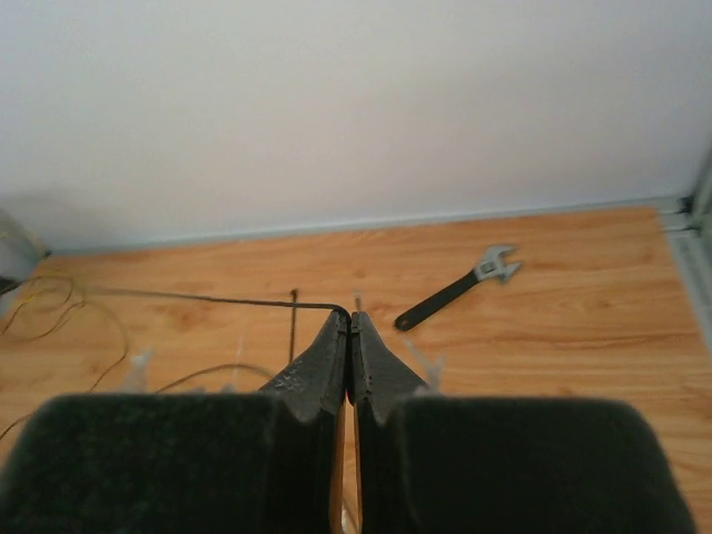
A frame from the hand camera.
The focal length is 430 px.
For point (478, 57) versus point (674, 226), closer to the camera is point (478, 57).
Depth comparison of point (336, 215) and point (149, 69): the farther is point (336, 215).
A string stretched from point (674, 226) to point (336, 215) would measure 47.4cm.
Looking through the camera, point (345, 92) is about 53.3cm away.
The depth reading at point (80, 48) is 53.4cm.
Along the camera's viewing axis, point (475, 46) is 46.7cm out.
